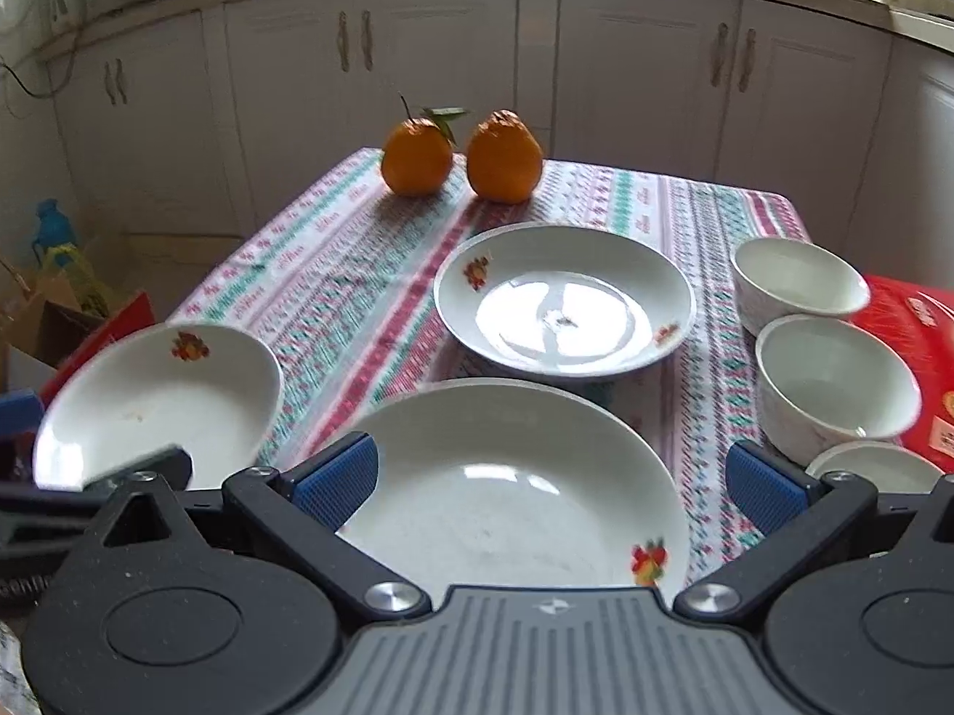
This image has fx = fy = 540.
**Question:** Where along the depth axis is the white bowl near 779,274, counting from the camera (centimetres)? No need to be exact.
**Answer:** 42cm

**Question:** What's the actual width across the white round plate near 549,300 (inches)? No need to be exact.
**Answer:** 7in

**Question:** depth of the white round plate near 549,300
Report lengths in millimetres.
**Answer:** 417mm

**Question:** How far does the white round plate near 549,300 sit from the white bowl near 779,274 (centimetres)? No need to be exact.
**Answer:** 19cm

